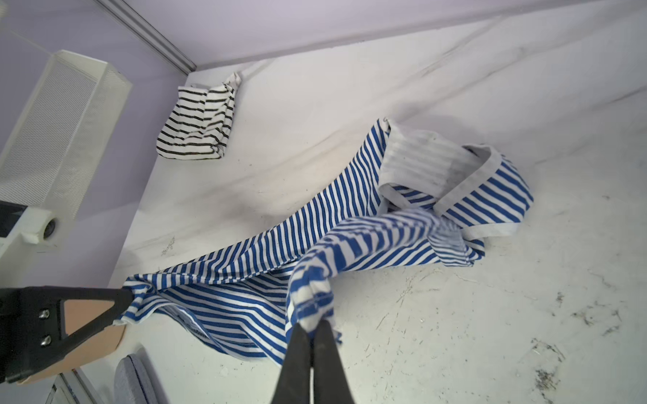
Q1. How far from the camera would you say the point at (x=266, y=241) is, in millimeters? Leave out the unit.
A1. 339

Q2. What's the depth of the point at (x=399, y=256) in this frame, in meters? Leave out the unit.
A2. 0.292

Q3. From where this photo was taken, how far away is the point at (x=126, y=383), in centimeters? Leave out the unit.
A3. 39.0

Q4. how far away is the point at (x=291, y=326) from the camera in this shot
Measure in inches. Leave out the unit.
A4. 3.7

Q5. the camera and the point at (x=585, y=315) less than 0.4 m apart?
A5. yes

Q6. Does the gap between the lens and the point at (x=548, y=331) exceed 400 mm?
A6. no

